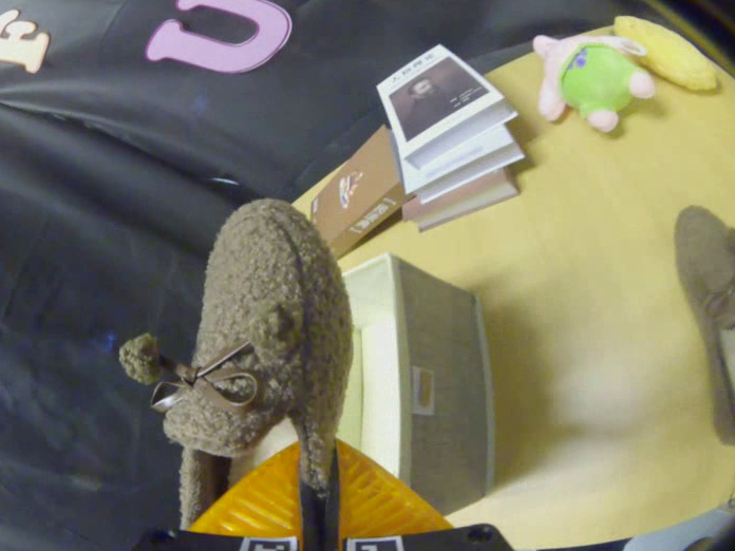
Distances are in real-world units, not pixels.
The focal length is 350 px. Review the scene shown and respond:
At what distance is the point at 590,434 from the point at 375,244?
1.515 feet

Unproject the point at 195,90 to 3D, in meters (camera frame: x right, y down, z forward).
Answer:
(-0.399, -0.550, 0.670)

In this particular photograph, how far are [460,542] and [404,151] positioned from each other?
1.525ft

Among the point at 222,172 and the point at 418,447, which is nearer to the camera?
the point at 418,447

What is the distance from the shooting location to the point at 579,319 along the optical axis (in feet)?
1.016

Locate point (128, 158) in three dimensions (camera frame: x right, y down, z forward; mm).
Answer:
(-628, -391, 731)

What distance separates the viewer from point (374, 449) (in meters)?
0.413

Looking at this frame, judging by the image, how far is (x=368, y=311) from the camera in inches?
17.75

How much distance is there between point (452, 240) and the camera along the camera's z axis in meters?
0.476

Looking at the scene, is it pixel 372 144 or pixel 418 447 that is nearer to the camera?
pixel 418 447

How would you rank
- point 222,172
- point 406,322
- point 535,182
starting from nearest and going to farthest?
point 406,322
point 535,182
point 222,172

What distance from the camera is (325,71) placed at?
679mm

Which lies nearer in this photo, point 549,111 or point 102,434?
point 549,111

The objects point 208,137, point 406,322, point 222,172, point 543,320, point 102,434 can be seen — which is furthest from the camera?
point 222,172

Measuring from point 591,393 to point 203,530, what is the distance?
0.340m

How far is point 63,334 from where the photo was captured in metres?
0.524

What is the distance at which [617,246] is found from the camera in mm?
303

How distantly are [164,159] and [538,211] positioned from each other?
939 mm

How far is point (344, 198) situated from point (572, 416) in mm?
524

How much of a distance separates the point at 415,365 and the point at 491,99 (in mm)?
362

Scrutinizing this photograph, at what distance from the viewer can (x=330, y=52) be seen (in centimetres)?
62.7

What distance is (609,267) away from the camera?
303 millimetres

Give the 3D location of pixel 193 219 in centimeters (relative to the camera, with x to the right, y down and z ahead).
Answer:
(-46.9, -19.0, 85.9)
